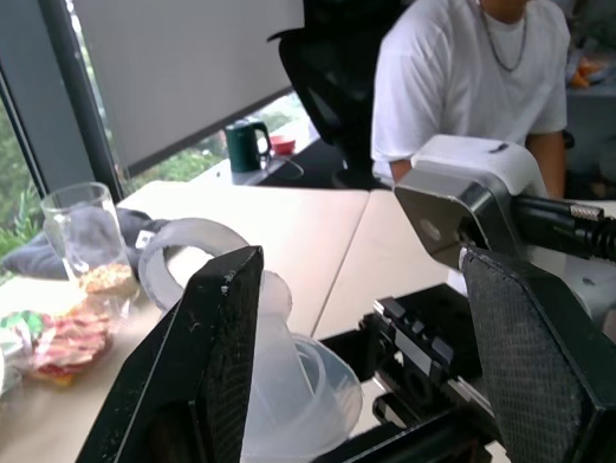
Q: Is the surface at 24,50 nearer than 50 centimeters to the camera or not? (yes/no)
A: no
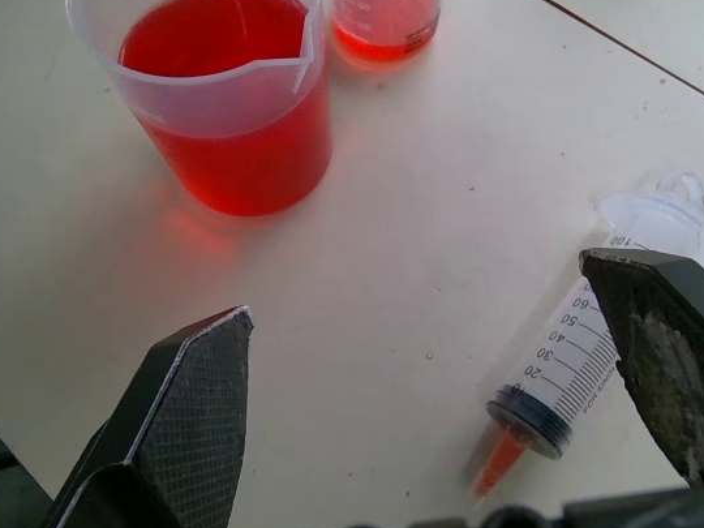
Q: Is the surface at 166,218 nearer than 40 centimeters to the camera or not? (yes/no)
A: yes
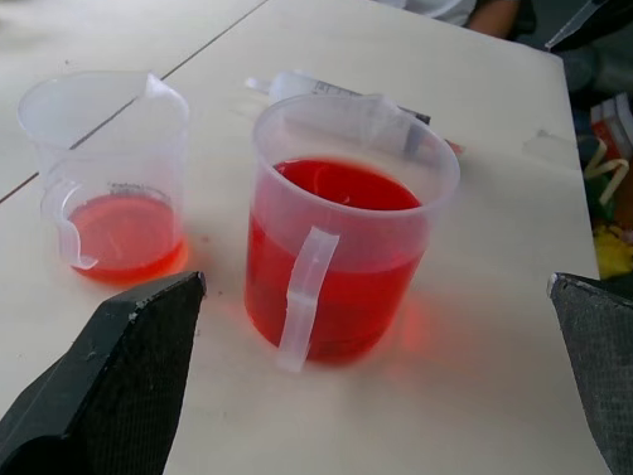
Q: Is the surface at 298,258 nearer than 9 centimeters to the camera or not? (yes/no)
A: no
